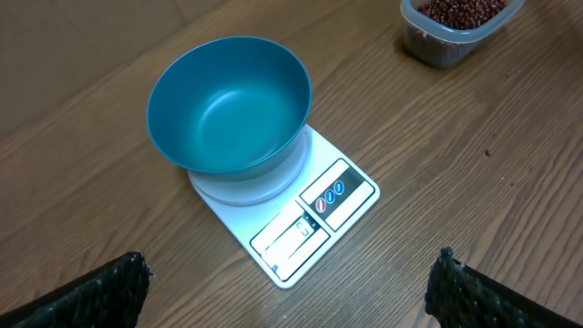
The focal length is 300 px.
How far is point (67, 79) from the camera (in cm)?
44.6
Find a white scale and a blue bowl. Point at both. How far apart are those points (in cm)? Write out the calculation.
White scale: pixel (288, 210), depth ≈ 32.1 cm
Blue bowl: pixel (230, 104), depth ≈ 36.4 cm
Gap in the image plane ≈ 14.4 cm
Depth gap = 36.4 − 32.1 = 4.3 cm
Straight-line distance = √(gap in the image plane² + depth gap²) = √(14.4² + 4.3²) = 15.0 cm
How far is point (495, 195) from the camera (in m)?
0.329
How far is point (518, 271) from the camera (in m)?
0.293
